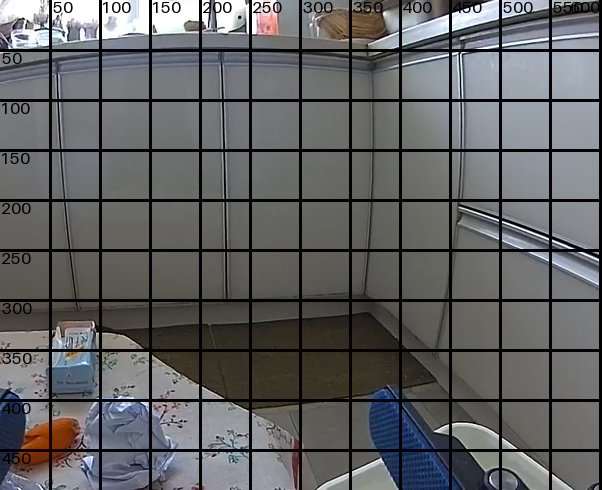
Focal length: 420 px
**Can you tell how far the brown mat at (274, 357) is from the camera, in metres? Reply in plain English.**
It's 1.003m away.

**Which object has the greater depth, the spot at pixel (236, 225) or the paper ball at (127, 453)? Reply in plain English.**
Probably the spot at pixel (236, 225).

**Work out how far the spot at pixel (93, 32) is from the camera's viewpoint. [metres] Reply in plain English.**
Its depth is about 1.327m.

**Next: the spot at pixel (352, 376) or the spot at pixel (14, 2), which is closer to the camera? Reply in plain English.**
The spot at pixel (352, 376), it seems.

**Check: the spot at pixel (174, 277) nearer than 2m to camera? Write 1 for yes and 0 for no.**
1

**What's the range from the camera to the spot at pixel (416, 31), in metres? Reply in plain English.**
Maybe 0.805m.

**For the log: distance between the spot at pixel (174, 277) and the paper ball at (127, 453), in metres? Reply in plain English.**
Best guess: 0.805m.

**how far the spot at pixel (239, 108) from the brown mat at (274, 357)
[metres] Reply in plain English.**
Around 0.608m, point to point.

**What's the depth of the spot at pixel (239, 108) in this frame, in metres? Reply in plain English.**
Maybe 0.986m.

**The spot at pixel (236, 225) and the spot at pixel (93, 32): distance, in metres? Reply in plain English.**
It comes to 1.010m.

